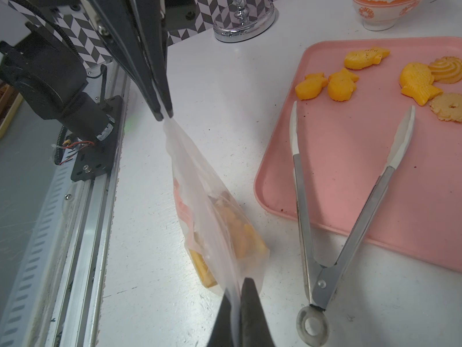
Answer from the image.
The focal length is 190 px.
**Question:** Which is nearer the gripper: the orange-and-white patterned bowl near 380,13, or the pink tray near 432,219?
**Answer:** The pink tray.

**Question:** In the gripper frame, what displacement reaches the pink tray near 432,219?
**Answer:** Right by 18.6 cm, down by 2.0 cm and forward by 8.2 cm.

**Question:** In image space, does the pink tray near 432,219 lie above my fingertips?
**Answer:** Yes.

